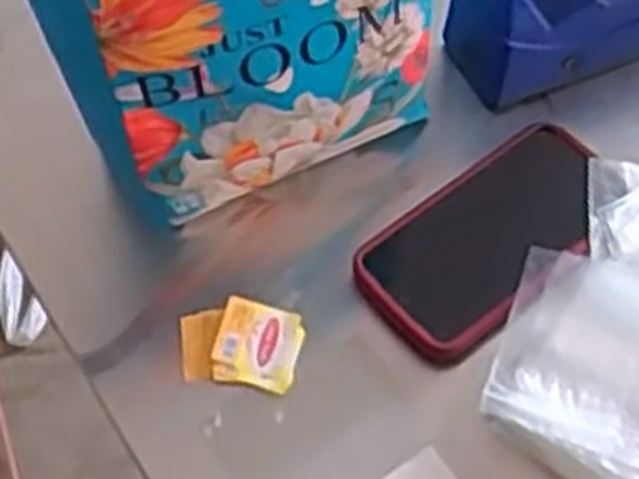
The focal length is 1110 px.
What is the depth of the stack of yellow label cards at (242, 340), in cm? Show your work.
Endpoints: (180, 339), (305, 339)
Physical size ~ 7.3 cm
Apparent size = 305 - 180 = 125 px
Distance from the camera = focal length * physical size / apparent size = 1110 * 7.3 / 125 = 64.8 cm
